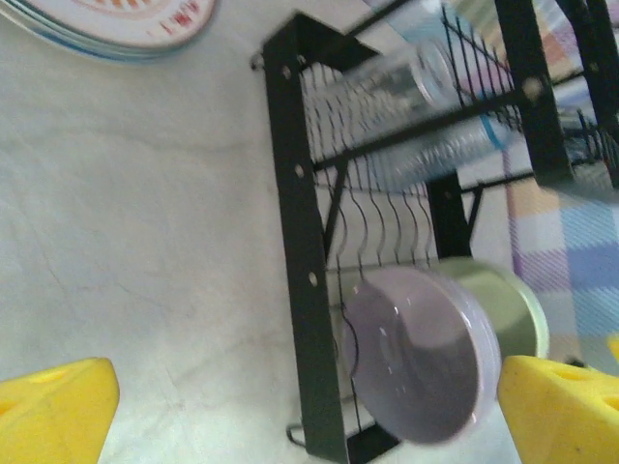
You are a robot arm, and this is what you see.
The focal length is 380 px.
the lavender bowl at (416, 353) left-right relation to gripper: right
fingertips to the lavender bowl along approach axis: 8.5 inches
